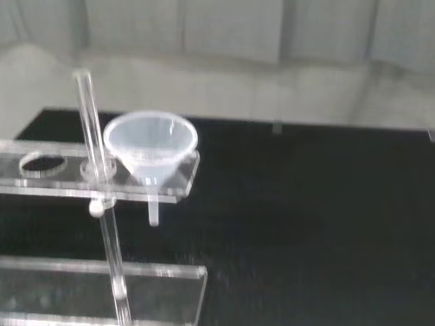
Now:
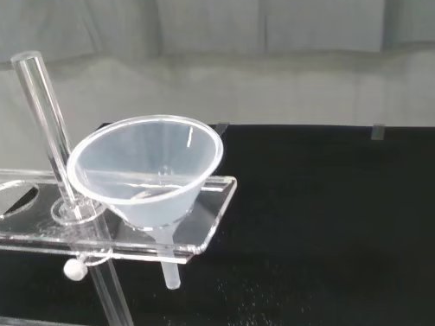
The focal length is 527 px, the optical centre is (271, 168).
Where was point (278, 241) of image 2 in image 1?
[207, 204]
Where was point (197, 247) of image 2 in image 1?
[184, 193]
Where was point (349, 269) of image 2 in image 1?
[259, 222]
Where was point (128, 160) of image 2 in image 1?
[133, 139]
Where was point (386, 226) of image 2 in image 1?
[284, 195]
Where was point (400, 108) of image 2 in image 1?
[292, 107]
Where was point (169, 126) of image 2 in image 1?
[162, 120]
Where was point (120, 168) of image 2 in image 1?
[129, 144]
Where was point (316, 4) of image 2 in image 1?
[228, 17]
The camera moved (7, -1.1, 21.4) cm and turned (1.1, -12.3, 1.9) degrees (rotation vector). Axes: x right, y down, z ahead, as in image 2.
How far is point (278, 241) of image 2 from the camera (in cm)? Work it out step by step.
Match in image 1: (207, 204)
Lens distortion: small
With the camera's turn undone = (207, 204) rotated by (-1.1, 12.3, -1.9) degrees = (322, 214)
Parallax in x = 322 - 278 = 44 px
Pixels from centre = 322 - 271 = 51 px
Depth = (focal length × move right - pixels from centre × move ahead) / parallax = (527 × 7 - 51 × 21.4) / 44 = (3689 - 1091.4) / 44 = 2597.6 / 44 = 59.0 cm
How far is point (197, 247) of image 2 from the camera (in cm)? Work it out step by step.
Match in image 1: (184, 193)
Lens distortion: small
With the camera's turn undone = (184, 193) rotated by (-1.1, 12.3, -1.9) degrees = (299, 204)
Parallax in x = 299 - 197 = 102 px
Pixels from centre = 299 - 271 = 28 px
Depth = (focal length × move right - pixels from centre × move ahead) / parallax = (527 × 7 - 28 × 21.4) / 102 = (3689 - 599.2) / 102 = 3089.8 / 102 = 30.3 cm
